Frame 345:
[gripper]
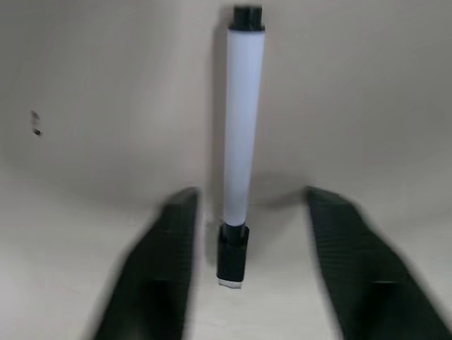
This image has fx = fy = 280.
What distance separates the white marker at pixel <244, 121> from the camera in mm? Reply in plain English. The distance between the lens and the white marker at pixel <244, 121> is 82 mm.
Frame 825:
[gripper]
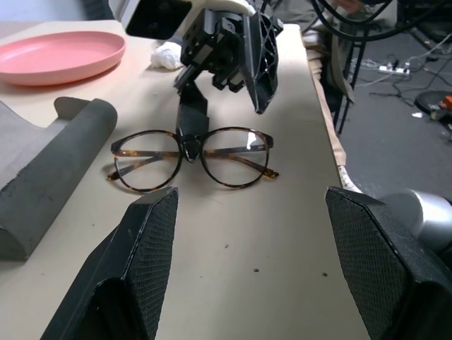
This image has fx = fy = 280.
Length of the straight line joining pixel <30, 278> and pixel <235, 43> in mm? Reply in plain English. The direct distance between pixel <30, 278> and pixel <235, 43> works out to 201 mm.
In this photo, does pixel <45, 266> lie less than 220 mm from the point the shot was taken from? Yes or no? yes
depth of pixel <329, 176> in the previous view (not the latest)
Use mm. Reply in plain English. Pixel <329, 176> in the previous view (not the latest) appears at a camera distance of 97 mm.
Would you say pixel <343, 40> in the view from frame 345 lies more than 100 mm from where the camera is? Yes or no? no
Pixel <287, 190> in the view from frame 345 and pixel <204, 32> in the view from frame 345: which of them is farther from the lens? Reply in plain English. In terms of distance to the camera, between pixel <287, 190> in the view from frame 345 and pixel <204, 32> in the view from frame 345 the larger belongs to pixel <287, 190> in the view from frame 345.
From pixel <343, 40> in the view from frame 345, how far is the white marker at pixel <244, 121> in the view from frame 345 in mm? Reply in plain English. Between pixel <343, 40> in the view from frame 345 and the white marker at pixel <244, 121> in the view from frame 345, the distance is 34 mm.
